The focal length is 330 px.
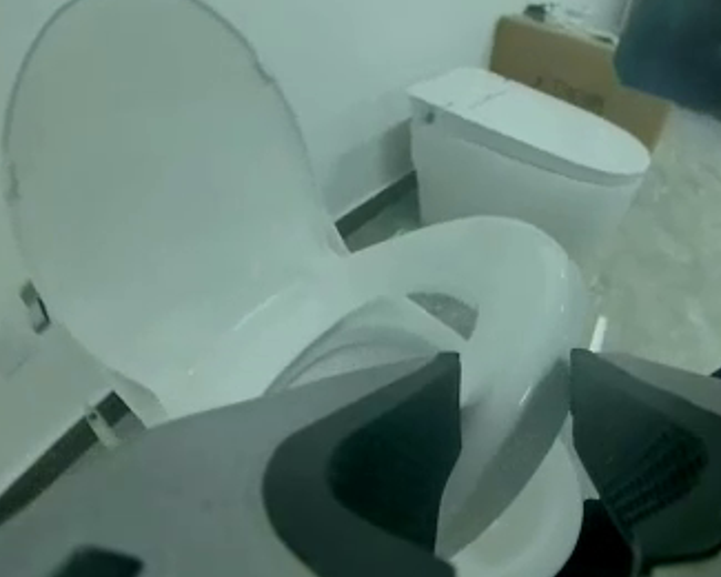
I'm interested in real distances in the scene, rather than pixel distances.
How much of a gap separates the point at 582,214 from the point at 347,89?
0.72 m

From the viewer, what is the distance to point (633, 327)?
0.83 meters

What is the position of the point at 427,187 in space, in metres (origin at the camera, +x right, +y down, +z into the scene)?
(0.192, -0.305, 1.000)

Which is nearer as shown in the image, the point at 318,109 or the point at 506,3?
the point at 318,109

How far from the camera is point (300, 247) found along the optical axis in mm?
529

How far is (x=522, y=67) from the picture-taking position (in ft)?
3.57

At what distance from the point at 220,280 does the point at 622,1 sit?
4.52m

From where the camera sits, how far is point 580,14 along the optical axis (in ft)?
3.74

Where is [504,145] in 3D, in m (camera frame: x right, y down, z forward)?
(0.325, -0.335, 0.695)

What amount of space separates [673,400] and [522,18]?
1.63m

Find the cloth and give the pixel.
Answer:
(704, 21)

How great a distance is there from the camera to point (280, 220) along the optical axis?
0.49 meters

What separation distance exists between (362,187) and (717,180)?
6.887 ft

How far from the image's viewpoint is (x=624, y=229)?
3.476ft

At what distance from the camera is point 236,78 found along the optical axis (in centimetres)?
36.2

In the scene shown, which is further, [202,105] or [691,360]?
[691,360]

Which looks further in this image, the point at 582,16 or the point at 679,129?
the point at 679,129

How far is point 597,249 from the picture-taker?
82.7 centimetres
